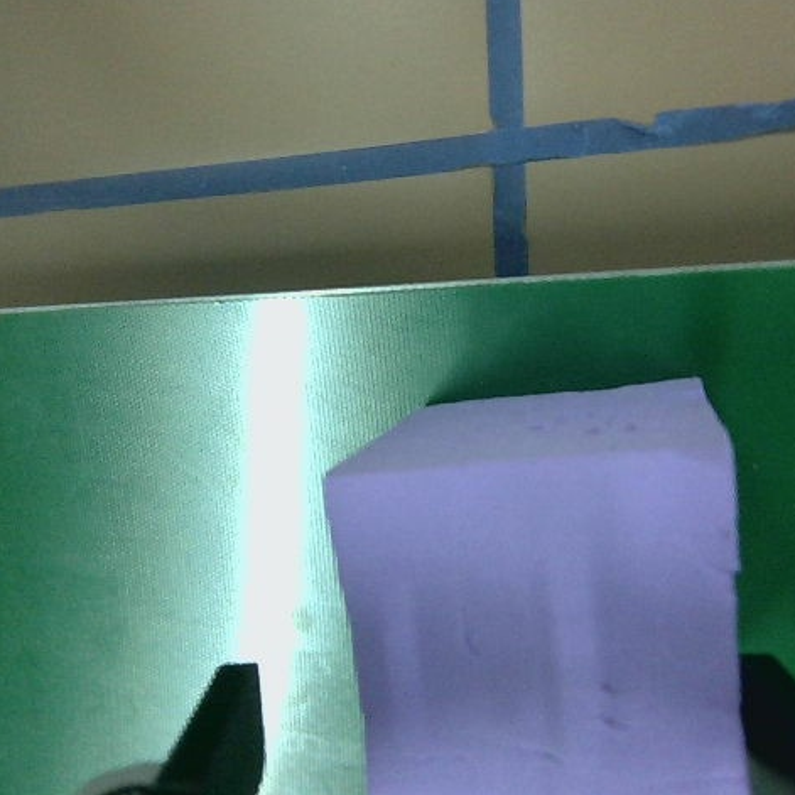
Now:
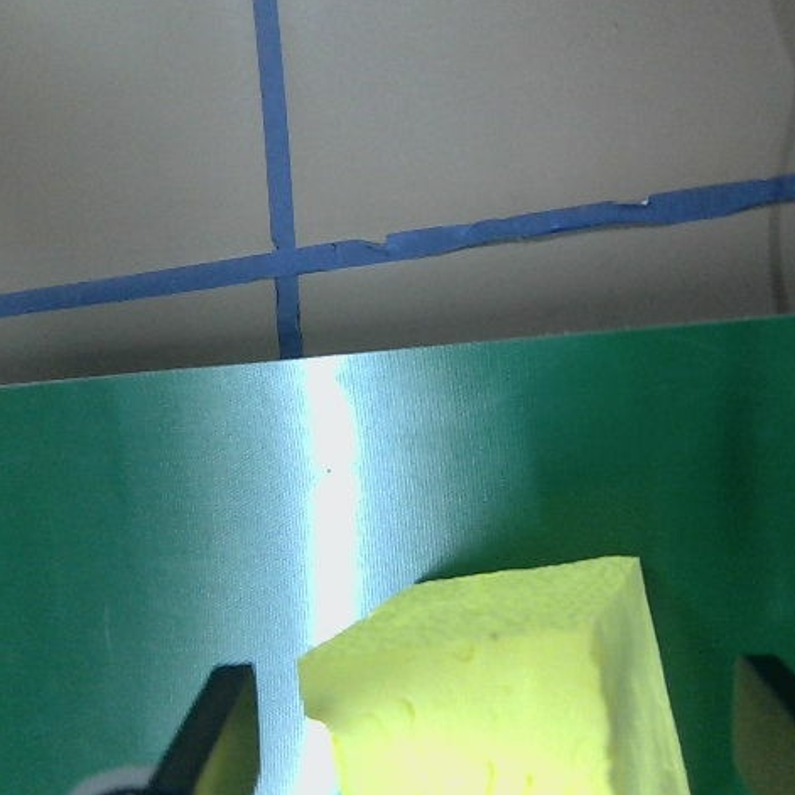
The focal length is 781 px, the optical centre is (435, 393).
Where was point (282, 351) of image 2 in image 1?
[499, 262]
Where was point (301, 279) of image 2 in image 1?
[530, 168]
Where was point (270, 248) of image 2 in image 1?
[488, 127]
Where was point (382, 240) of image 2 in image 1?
[649, 120]
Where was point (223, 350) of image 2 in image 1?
[414, 257]
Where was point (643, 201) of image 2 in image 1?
out of view
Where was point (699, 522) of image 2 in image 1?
out of view
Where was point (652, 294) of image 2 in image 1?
out of view
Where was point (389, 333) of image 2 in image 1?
[651, 240]
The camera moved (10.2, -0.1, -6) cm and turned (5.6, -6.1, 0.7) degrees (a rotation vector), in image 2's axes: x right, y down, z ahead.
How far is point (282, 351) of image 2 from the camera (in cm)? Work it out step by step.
In image 1: (499, 262)
Lens distortion: small
Without the rotation = (499, 262) rotated by (-5.6, 6.1, -0.7) degrees = (581, 337)
Disparity in x = 581 − 282 = 299 px
Pixels from centre = 581 − 435 = 146 px
Depth = (focal length × move right − pixels from centre × move ahead) ÷ disparity = (781 × 10.2 − 146 × (-6)) ÷ 299 = (7966.2 − (-876)) ÷ 299 = 8842.2 ÷ 299 = 29.6 cm
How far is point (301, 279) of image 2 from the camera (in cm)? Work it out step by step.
In image 1: (530, 168)
Lens distortion: small
Without the rotation = (530, 168) rotated by (-5.6, 6.1, -0.7) degrees = (610, 244)
Disparity in x = 610 − 301 = 309 px
Pixels from centre = 610 − 435 = 175 px
Depth = (focal length × move right − pixels from centre × move ahead) ÷ disparity = (781 × 10.2 − 175 × (-6)) ÷ 309 = (7966.2 − (-1050)) ÷ 309 = 9016.2 ÷ 309 = 29.2 cm
